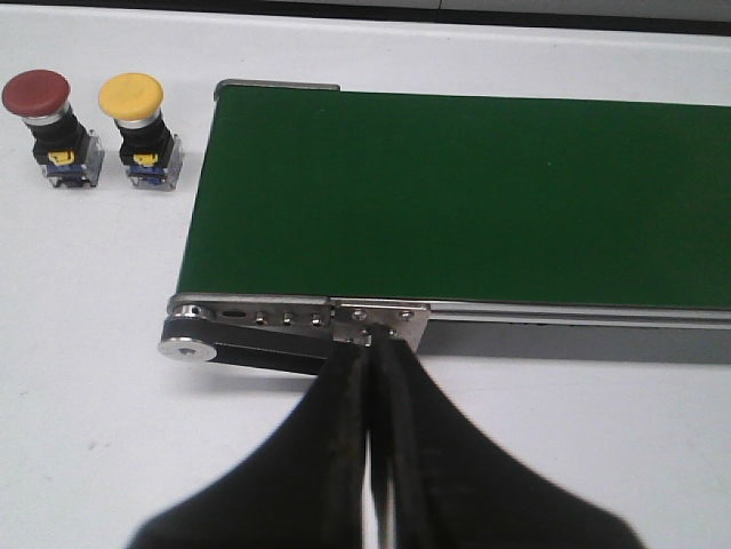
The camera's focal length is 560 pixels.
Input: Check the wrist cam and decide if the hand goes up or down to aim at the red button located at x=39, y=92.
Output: Up.
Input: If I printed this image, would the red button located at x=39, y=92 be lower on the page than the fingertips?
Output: No.
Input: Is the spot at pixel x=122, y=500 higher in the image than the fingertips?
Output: No.
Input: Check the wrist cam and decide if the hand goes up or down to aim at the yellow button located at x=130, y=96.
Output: Up.
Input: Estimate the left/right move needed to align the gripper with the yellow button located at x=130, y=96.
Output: Left 139 mm.
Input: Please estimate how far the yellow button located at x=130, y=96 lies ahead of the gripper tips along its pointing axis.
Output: ~260 mm.
